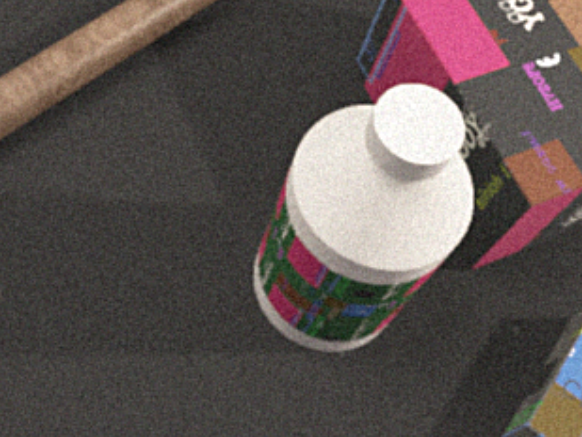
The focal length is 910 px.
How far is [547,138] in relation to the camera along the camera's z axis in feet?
1.30

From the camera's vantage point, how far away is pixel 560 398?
401 millimetres

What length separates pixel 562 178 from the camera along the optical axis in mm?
391

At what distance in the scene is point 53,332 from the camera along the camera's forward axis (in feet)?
1.32

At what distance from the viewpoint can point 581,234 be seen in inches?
18.45

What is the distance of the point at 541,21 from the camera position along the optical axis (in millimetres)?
424
